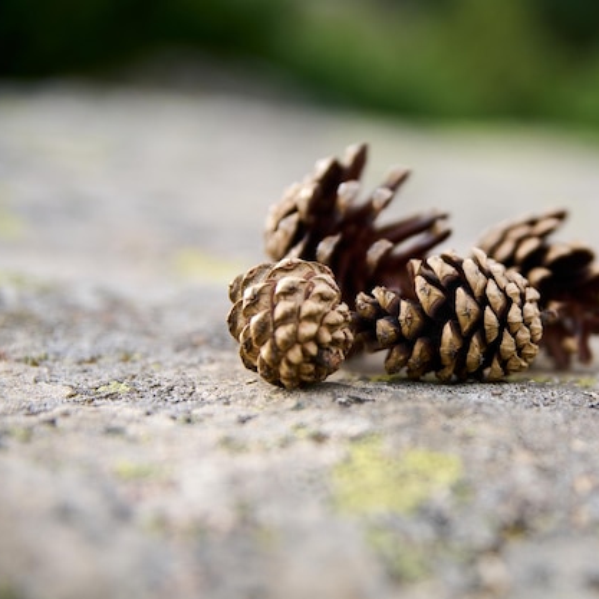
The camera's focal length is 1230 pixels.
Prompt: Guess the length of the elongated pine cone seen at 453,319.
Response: 44 millimeters

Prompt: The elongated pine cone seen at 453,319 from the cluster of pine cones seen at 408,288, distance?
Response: 17 millimeters

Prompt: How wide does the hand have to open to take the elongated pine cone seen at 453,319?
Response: 30 millimeters

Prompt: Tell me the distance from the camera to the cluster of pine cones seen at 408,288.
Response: 302 millimeters

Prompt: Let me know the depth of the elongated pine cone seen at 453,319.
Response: 291 millimeters

